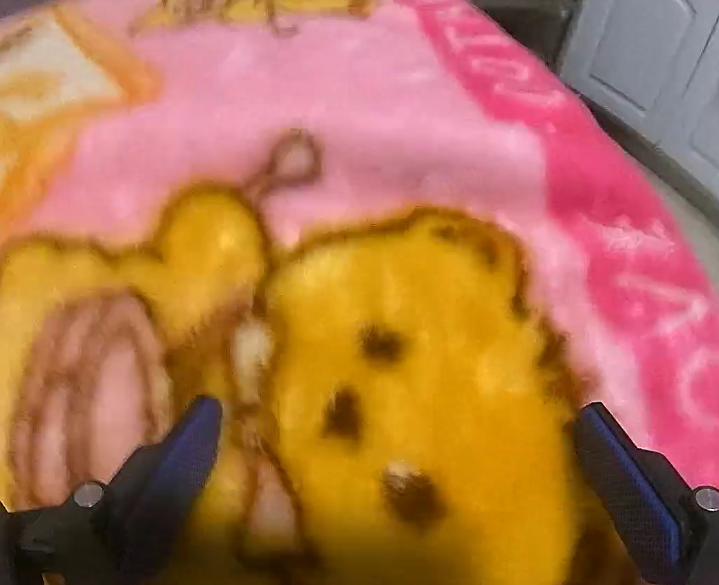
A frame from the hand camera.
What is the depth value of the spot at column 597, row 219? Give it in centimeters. 15.4 centimeters
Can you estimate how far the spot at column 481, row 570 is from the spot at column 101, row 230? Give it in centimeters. 15.8 centimeters
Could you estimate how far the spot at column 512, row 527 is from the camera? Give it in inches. 3.5 inches
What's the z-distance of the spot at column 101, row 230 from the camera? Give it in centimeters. 13.6 centimeters
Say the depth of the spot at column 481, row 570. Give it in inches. 3.3 inches
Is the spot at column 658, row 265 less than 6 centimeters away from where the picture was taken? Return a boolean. false
